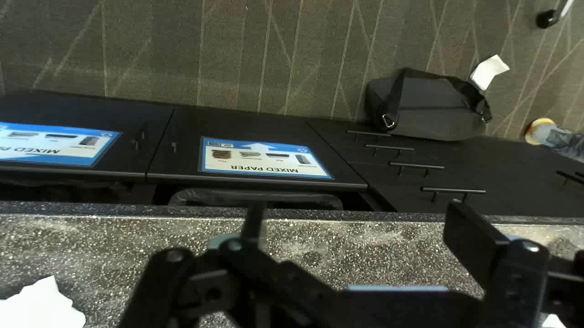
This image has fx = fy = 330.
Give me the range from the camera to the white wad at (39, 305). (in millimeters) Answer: 450 mm
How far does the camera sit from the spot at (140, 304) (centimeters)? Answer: 9 cm
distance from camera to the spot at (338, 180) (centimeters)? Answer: 70 cm
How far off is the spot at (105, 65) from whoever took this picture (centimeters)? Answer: 111 cm
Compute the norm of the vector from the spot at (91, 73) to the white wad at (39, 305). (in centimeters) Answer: 89 cm
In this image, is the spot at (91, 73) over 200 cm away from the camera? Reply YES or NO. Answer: NO
